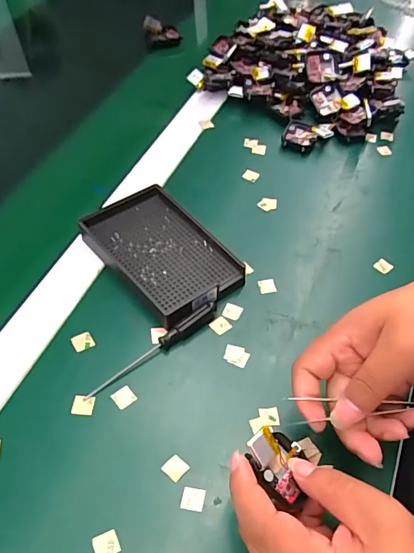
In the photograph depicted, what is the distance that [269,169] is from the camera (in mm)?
525

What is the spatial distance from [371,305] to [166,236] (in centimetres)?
22.1

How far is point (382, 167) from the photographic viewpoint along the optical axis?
0.527 metres

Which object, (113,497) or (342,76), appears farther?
(342,76)

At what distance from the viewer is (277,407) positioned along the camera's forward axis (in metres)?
0.320

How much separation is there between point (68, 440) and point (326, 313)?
24.2cm

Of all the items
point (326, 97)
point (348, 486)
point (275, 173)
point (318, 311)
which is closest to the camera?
point (348, 486)

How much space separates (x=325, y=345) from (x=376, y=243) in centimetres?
21.4

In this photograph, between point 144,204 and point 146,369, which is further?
point 144,204

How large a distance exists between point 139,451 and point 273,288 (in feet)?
0.635

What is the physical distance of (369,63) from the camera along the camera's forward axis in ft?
2.000

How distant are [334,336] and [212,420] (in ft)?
0.387

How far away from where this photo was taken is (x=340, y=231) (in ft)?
1.485

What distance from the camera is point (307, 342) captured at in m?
0.365

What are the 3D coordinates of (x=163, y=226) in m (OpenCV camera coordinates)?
(-0.039, -0.038, 0.436)

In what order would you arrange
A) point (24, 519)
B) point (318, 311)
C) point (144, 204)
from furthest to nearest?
point (144, 204), point (318, 311), point (24, 519)

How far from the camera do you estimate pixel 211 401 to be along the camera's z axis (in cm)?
32.6

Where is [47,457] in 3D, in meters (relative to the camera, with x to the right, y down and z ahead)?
(-0.116, 0.135, 0.300)

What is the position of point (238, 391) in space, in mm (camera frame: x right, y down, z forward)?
(26, 97, 332)

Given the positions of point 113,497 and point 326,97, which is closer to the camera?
point 113,497

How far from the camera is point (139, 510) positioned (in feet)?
0.884

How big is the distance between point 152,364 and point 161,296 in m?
0.062

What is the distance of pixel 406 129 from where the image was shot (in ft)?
1.895
